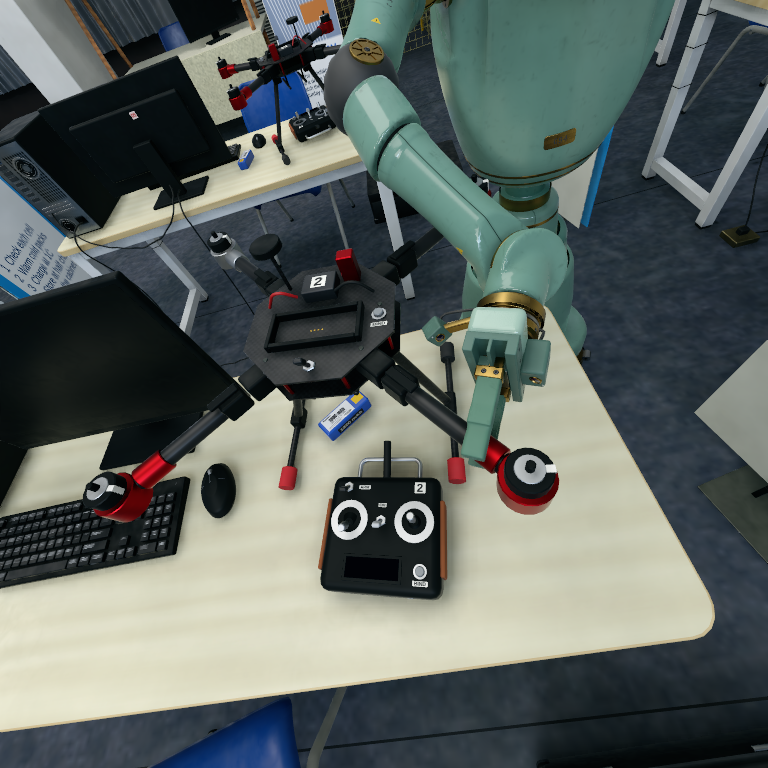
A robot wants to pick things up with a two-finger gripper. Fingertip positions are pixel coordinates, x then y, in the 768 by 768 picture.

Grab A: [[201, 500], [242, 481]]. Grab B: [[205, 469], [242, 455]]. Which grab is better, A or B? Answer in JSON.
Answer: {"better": "A", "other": "slips"}

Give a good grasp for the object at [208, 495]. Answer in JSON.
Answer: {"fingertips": [[199, 501], [243, 488]]}

